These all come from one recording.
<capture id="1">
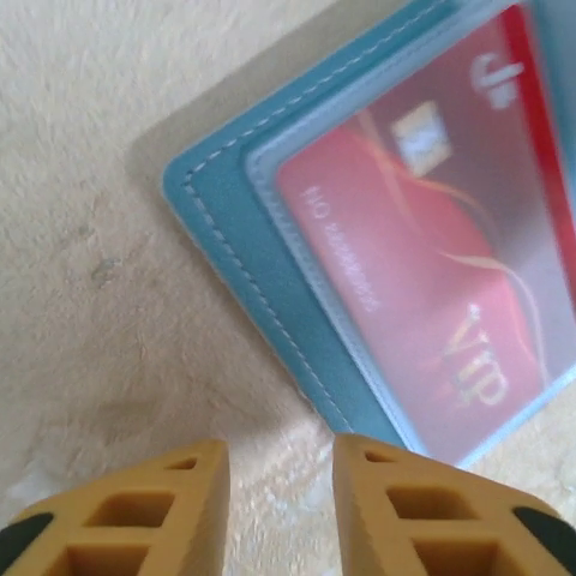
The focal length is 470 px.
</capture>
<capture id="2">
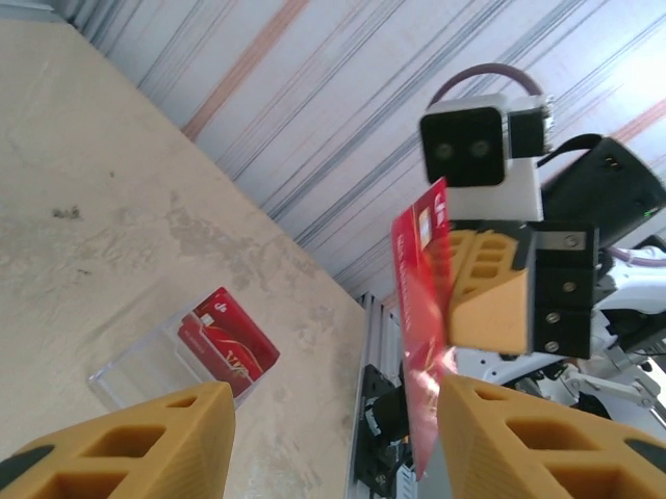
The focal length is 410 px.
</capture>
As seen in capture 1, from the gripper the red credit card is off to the right.
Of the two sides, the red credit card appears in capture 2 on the left.
